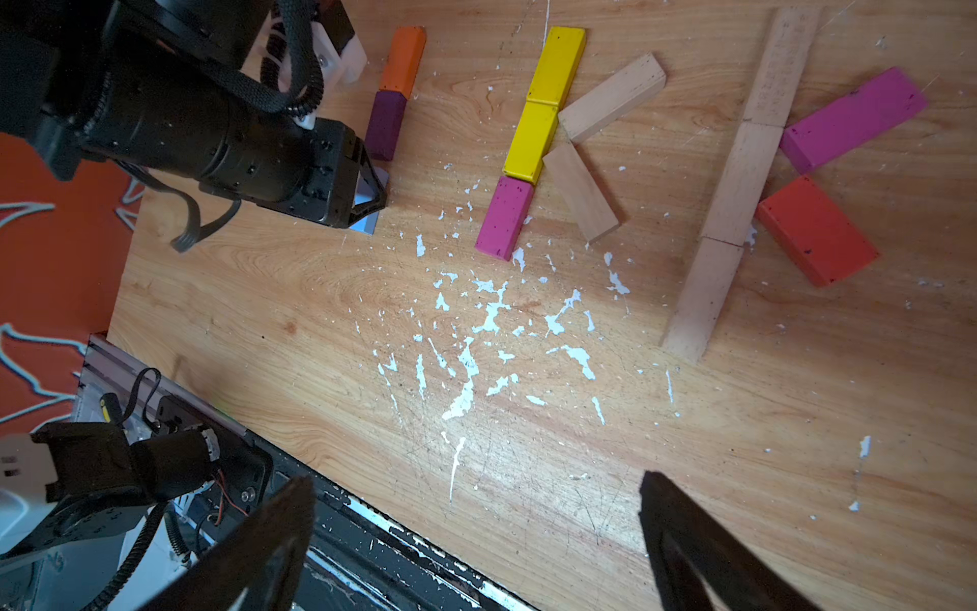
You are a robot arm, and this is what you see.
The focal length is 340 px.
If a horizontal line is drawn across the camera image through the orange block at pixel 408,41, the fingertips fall below it.
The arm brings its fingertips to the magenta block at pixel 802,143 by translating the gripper 20.2 cm right, 7.3 cm up and 17.3 cm forward.
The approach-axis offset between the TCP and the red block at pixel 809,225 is 14.6 cm.
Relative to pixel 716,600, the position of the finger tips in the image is higher.
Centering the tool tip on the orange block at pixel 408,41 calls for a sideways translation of 7.3 cm left.
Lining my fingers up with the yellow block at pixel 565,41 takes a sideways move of 6.7 cm right.
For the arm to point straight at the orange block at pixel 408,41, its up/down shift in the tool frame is 14.9 cm up.
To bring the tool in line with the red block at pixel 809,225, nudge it right.
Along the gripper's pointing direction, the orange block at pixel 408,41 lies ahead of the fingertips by 34.5 cm.
